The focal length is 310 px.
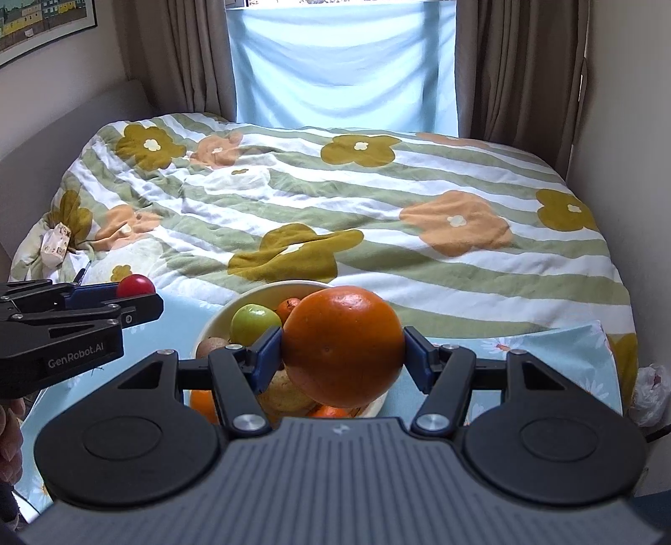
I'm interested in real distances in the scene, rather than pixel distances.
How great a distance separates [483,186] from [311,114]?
3.121 ft

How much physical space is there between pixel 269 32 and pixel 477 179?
1.163 metres

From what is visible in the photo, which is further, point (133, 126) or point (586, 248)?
point (133, 126)

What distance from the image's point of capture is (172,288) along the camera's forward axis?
25.09 inches

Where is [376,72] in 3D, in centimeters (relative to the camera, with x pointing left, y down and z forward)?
(-16.7, -84.9, 123.9)

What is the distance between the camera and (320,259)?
2.119 ft

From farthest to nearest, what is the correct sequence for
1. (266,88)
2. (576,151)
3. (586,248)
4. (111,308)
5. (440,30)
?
(266,88), (440,30), (576,151), (586,248), (111,308)

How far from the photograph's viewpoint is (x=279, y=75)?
1.326 meters

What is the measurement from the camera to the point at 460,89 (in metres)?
1.110

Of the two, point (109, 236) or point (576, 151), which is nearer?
point (109, 236)

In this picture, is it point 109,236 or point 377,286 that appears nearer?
point 377,286

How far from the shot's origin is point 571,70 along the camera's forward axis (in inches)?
31.43

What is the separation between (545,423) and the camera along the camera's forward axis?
4.9 cm

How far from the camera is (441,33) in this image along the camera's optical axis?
41.04 inches

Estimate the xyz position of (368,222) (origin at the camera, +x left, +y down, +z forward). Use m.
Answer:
(-0.071, -0.088, 0.762)

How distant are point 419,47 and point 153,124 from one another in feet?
4.016

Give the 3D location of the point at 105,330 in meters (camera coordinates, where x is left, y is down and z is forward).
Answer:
(0.106, 0.033, 0.110)

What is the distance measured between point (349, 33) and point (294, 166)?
29.52 inches

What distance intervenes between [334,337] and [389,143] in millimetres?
1021

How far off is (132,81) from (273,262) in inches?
56.07

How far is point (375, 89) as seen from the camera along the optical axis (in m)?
1.291

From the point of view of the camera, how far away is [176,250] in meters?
0.742

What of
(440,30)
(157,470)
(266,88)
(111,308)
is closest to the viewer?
(157,470)
